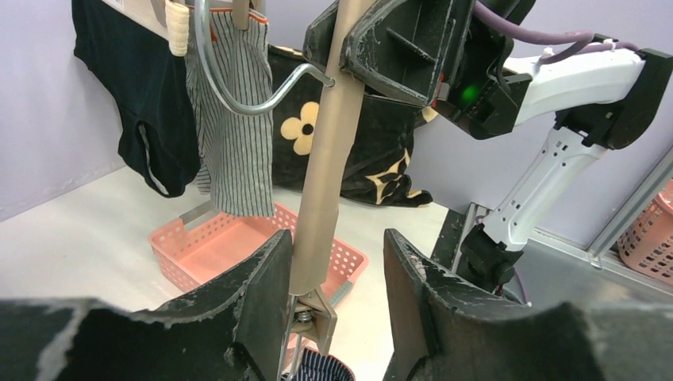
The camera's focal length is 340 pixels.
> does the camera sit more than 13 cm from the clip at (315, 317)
Yes.
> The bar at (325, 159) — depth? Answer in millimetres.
Approximately 147 mm.
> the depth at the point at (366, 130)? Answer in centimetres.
73.0 cm.
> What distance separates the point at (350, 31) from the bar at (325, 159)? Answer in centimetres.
5.2 cm or so.
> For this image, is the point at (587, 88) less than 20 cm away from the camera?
No.
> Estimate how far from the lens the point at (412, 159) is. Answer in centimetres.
Approximately 91.3 cm.
